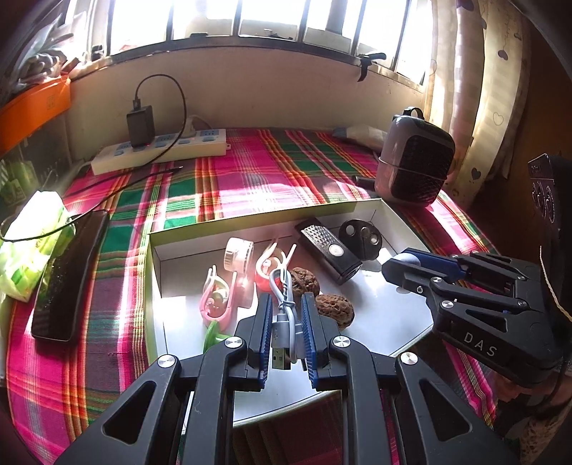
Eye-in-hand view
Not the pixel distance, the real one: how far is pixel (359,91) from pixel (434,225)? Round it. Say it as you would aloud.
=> thirty-nine centimetres
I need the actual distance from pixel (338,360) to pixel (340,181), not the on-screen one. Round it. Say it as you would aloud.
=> twenty-nine centimetres
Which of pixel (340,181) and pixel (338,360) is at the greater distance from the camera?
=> pixel (340,181)
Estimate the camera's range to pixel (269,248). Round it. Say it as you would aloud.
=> eighteen centimetres
